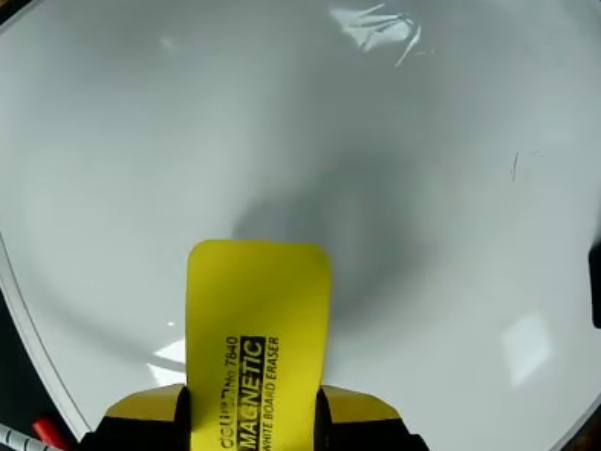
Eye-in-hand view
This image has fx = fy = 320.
is the yellow eraser located at (x=259, y=366) closer than 220 mm to the camera
yes
Which object, the surface at (x=51, y=202) or the surface at (x=511, y=168), has more distance to the camera?
surface at (x=511, y=168)
Are the camera and the surface at (x=90, y=297) separated by more than 70 mm?
yes
Along the viewing direction, how far away is the surface at (x=337, y=51) (mm)? Just the number.
177
From the camera, how far is the surface at (x=396, y=249) (mm)? Just the number.
170
Say the depth of the surface at (x=23, y=330). (Unit: mm) Just the number.
141
